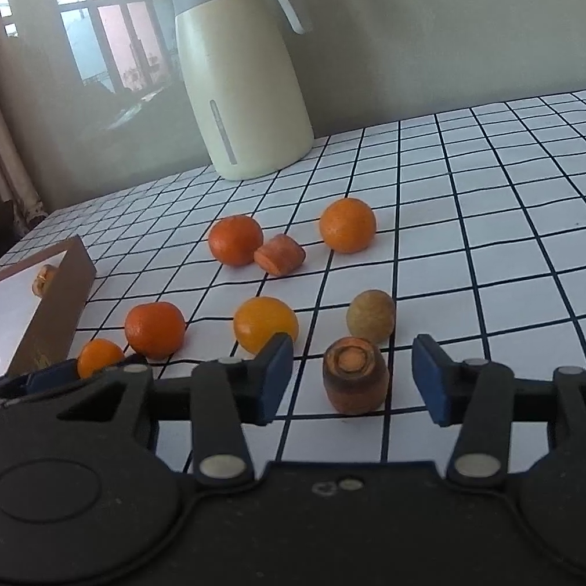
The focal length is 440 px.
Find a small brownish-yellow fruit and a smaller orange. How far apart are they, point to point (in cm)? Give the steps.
Small brownish-yellow fruit: pixel (369, 317), depth ~ 20.8 cm
Smaller orange: pixel (347, 222), depth ~ 28.8 cm
Gap in the image plane ~ 5.0 cm
Depth gap = 28.8 - 20.8 = 8.0 cm
Total distance = sqrt(gap in the image plane**2 + depth gap**2) = sqrt(5.0**2 + 8.0**2) = 9.4 cm
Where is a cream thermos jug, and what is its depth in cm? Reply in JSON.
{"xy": [247, 102], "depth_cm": 45.1}
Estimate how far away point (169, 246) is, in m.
0.398
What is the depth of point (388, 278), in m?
0.267
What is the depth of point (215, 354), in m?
0.243
